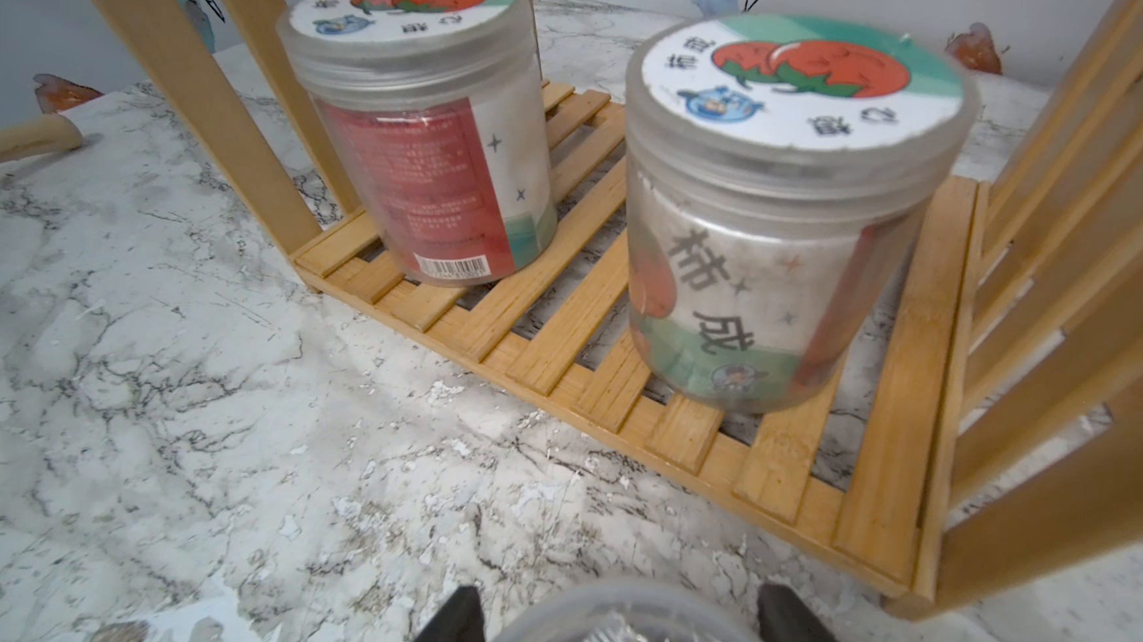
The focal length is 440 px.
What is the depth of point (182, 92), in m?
0.161
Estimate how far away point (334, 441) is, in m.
0.178
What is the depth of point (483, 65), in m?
0.142
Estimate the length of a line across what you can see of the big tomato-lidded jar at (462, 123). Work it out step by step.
True size ≈ 7.5 cm
Edge pixels: (334, 143), (542, 112)
Size in pixels = √((542 − 334)² + (143 − 112)²) = 210 px
